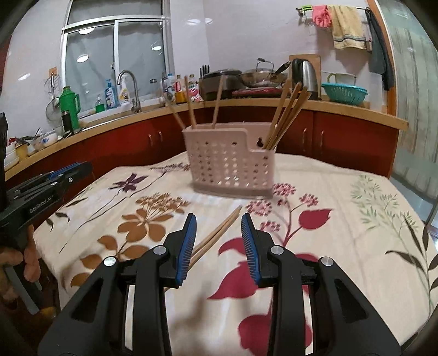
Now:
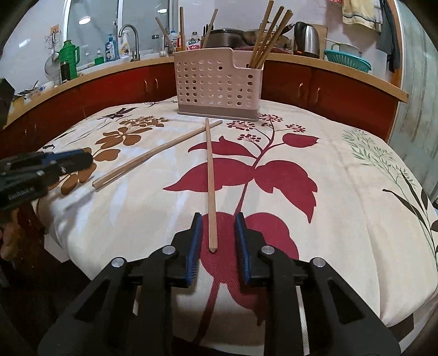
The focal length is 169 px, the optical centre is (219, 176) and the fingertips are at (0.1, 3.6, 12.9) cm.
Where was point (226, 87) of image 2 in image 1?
[242, 169]
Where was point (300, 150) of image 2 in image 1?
[315, 233]
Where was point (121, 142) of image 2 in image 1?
[146, 235]
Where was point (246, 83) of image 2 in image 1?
[262, 165]
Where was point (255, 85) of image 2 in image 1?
[270, 166]
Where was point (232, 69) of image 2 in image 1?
[247, 152]
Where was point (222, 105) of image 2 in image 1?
[239, 185]
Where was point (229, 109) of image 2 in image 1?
[245, 190]
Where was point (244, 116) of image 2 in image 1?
[260, 195]
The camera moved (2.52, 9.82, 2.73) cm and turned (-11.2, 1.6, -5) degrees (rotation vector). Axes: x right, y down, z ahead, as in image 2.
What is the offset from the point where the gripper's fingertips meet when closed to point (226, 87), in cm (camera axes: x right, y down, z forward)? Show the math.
In image 1: (242, 169)
Lens distortion: too large to triangulate
Depth ~ 29.1 cm
Right of the camera ~ 1.3 cm
Down from the camera ~ -16.9 cm
From the fingertips = (right, down, depth) - fingertips = (1.3, -16.9, 29.1) - (0.1, 3.6, 12.9) = (1.2, -20.5, 16.2) cm
If I closed now, would that point be between the fingertips? no
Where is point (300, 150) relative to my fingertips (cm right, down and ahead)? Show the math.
In image 1: (315, 233)
Lens distortion: too large to triangulate
Depth ~ 22.6 cm
Right of the camera ~ 12.0 cm
Down from the camera ~ -3.8 cm
From the fingertips = (right, down, depth) - fingertips = (12.0, -3.8, 22.6) - (0.1, 3.6, 12.9) = (11.9, -7.4, 9.7) cm
If I closed now, would that point be between the fingertips? no
